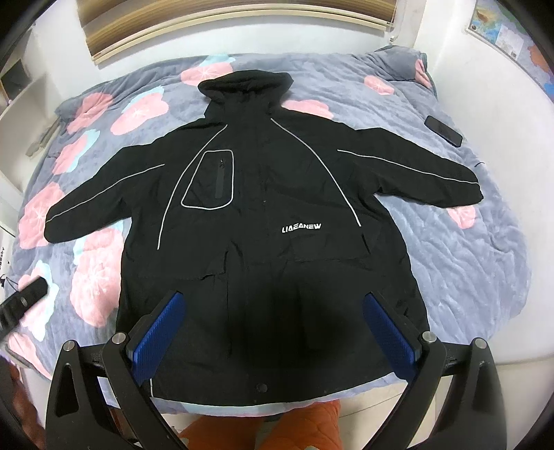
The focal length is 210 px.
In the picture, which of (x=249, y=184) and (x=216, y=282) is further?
(x=249, y=184)

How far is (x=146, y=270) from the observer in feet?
1.023

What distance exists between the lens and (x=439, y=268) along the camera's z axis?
34.4 centimetres

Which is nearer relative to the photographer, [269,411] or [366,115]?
[269,411]

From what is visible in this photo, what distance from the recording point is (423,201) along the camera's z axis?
39.6cm

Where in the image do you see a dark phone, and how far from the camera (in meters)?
(443, 131), 0.512 meters

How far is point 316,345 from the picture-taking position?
26.3cm

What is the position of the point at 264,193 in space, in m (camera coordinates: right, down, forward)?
(-0.022, -0.068, 0.394)

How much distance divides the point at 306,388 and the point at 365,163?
0.434 meters

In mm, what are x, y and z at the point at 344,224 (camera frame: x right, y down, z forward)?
(119, -10, 362)

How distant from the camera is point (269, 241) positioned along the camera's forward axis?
34.7cm

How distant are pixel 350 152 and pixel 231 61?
0.623m

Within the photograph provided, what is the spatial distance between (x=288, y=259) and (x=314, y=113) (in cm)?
42.7

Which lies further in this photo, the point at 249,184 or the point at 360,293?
the point at 249,184

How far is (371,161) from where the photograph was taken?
1.400ft

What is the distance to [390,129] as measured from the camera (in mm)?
514

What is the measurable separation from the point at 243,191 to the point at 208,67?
631mm

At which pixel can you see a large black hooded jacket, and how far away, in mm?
(263, 215), 372 mm

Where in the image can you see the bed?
(467, 263)

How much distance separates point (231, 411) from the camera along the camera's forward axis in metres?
0.228
